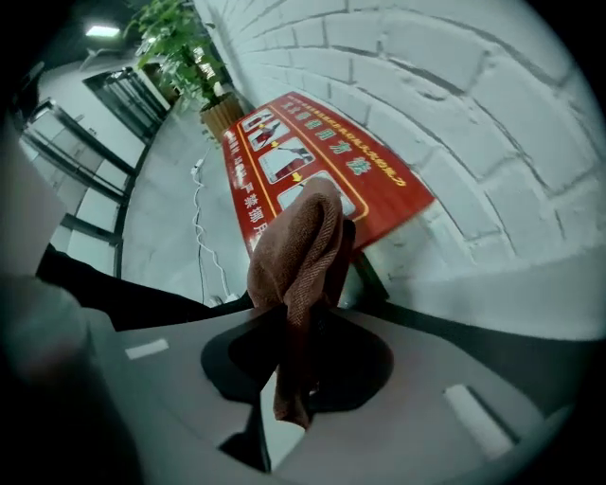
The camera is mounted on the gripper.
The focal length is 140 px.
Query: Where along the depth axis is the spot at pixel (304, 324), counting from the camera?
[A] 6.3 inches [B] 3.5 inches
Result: B
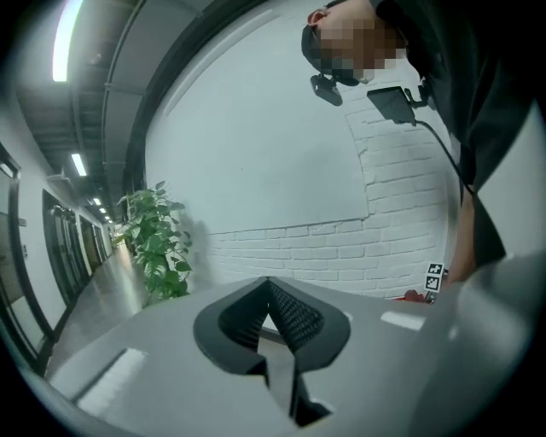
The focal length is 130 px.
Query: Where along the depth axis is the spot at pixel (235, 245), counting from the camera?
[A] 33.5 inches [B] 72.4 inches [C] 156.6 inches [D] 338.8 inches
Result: A
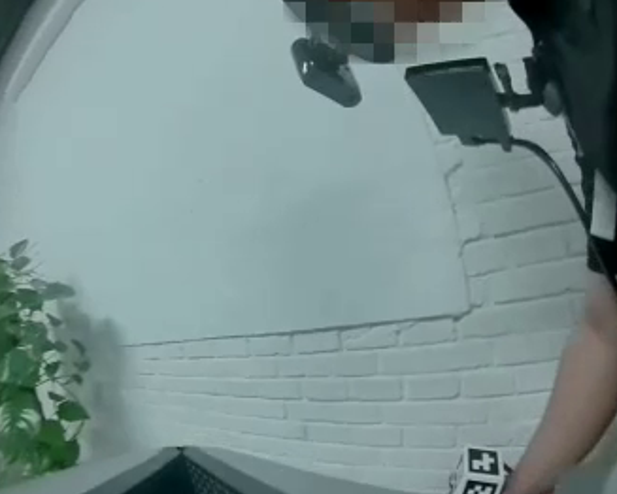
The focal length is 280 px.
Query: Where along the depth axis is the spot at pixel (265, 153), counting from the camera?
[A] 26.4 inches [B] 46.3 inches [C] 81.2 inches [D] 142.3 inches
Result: A
